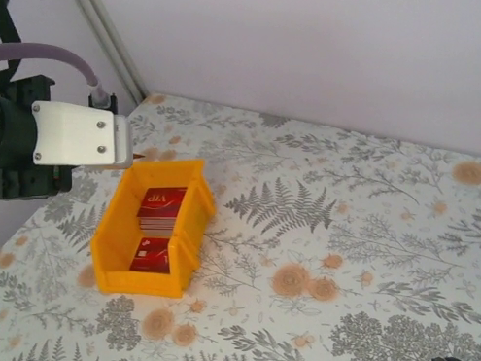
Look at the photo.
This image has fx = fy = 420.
is the orange tray near 118,234 over 0.065 meters wide Answer: Yes.
Quick check: how far is the orange tray near 118,234 from the red credit card near 150,262 in m? Number only. Answer: 0.057
camera to the orange tray near 118,234 distance pls
Use m. Number only. Answer: 0.558
